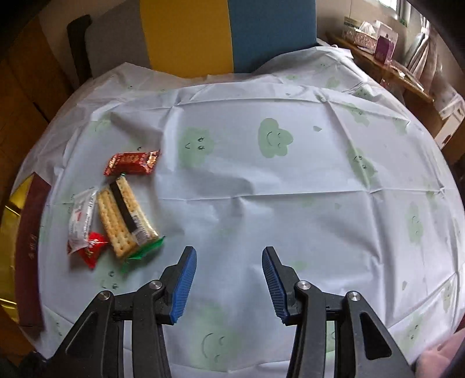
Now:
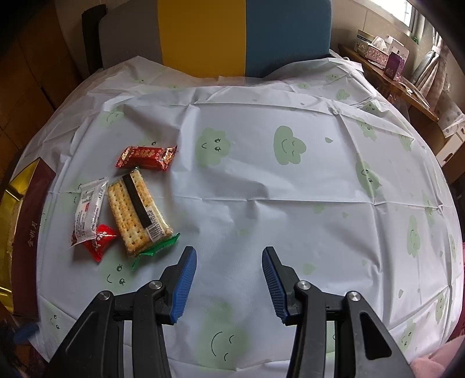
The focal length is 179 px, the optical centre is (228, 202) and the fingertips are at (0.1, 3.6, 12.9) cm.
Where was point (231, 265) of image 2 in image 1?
[218, 265]
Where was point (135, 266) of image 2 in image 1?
[125, 270]
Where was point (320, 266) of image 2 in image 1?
[313, 262]
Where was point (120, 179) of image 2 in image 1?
[107, 187]
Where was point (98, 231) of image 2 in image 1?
[90, 239]
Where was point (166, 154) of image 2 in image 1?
[150, 158]
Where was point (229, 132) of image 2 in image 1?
[213, 130]
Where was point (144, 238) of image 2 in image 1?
[131, 243]
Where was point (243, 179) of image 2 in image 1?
[227, 177]
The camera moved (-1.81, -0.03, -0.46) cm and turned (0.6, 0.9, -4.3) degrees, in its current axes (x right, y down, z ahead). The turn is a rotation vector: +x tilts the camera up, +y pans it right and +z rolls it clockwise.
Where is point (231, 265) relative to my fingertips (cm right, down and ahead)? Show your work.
In image 1: (218, 265)
Lens distortion: small
With the camera's turn undone = (218, 265) rotated by (-0.6, -0.9, 4.3) degrees = (210, 266)
Disparity in x = 210 − 231 = -21 px
Pixels from centre = 210 − 228 = -18 px
Depth = (focal length × move right − pixels from centre × move ahead) ÷ disparity = (179 × (-1.81) − (-18) × (-0.46)) ÷ (-21) = (-323.99 − 8.28) ÷ (-21) = -332.27 ÷ (-21) = 15.8 cm
Right of the camera = (x − centre x) × depth ÷ focal length = (231 − 228) × 15.8 ÷ 179 = 0.3 cm
Down from the camera = (y − centre y) × depth ÷ focal length = (265 − 202) × 15.8 ÷ 179 = 5.6 cm
From the fingertips = (right, down, depth) − fingertips = (0.3, 5.6, 15.8) − (0.1, 3.6, 12.9) = (0.2, 2.0, 2.9) cm
If I closed now, would that point be between the fingertips? no
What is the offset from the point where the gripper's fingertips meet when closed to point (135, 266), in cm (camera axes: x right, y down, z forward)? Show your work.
In image 1: (125, 270)
Lens distortion: too large to triangulate
Estimated depth ≈ 14.3 cm
Right of the camera ≈ -8.6 cm
Down from the camera ≈ 5.9 cm
From the fingertips = (right, down, depth) − fingertips = (-8.6, 5.9, 14.3) − (0.1, 3.6, 12.9) = (-8.7, 2.3, 1.4) cm
If I closed now, would that point be between the fingertips? no
